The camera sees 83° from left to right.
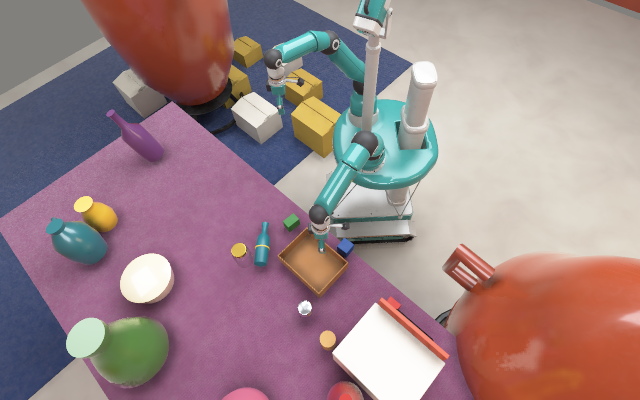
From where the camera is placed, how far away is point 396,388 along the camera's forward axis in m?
1.101

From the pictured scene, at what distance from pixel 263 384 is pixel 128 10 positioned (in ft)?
6.218

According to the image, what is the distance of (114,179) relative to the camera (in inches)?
69.17

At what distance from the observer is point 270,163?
108.53 inches

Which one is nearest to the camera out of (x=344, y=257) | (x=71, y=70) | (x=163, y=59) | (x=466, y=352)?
(x=466, y=352)

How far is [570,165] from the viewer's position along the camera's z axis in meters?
2.614

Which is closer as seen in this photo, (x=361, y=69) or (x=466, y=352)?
(x=466, y=352)

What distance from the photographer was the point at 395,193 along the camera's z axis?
2160 mm

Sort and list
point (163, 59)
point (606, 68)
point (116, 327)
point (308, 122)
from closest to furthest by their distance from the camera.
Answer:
point (116, 327), point (163, 59), point (308, 122), point (606, 68)

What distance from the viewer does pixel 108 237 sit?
1602mm

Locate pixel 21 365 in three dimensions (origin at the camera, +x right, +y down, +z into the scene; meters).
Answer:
(-1.750, 0.970, 2.129)

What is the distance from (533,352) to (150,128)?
1910 millimetres

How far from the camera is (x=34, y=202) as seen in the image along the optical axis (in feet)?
5.628

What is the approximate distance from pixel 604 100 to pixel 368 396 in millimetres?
3051

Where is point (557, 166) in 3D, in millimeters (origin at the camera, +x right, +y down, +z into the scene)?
(1711, -241, 2616)

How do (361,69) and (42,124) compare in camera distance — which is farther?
(42,124)

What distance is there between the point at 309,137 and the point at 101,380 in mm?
1912

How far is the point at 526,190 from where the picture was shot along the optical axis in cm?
253.3

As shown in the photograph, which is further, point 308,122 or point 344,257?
point 308,122

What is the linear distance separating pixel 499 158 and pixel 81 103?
11.479 ft

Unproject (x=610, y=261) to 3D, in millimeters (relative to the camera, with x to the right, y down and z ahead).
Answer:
(771, 163, 964)

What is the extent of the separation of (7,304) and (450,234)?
2.892 meters

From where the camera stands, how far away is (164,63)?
85.46 inches
